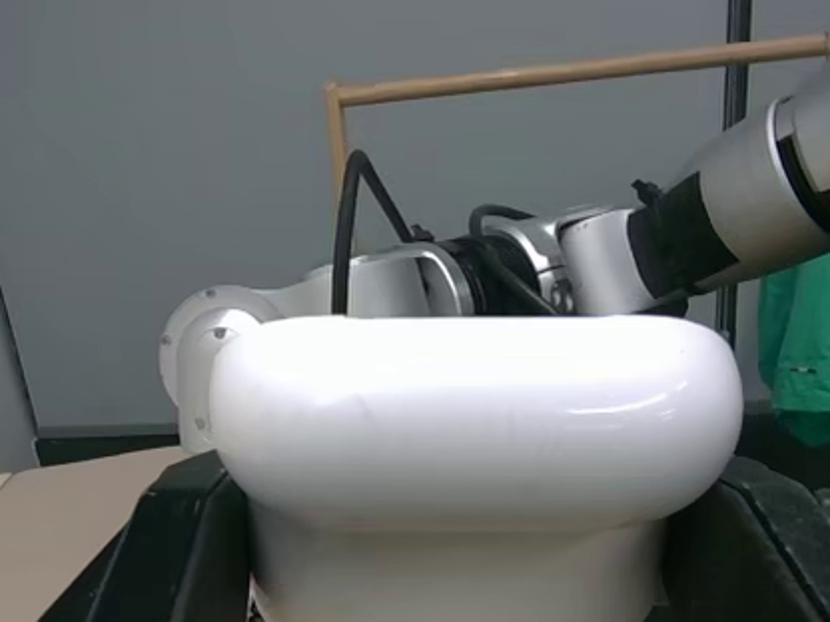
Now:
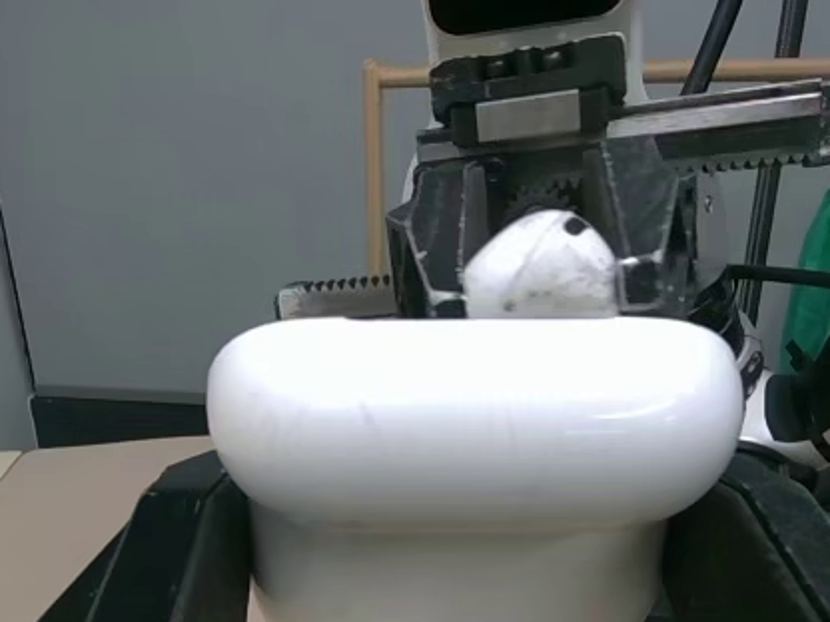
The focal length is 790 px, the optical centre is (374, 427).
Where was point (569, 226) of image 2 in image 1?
moved
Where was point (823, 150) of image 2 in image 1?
moved
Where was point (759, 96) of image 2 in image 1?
moved
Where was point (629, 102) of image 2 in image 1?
moved
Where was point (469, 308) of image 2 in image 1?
moved
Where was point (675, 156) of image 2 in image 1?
moved
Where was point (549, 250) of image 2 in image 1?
moved
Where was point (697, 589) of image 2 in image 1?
on the gripper
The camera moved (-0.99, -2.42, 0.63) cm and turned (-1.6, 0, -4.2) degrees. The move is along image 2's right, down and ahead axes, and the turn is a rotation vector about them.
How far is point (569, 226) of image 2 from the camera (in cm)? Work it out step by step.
In image 1: it moved, so can't triangulate
Depth ≈ 8.8 cm
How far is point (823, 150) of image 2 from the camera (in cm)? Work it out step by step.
In image 1: it moved, so can't triangulate
Depth ≈ 13.4 cm
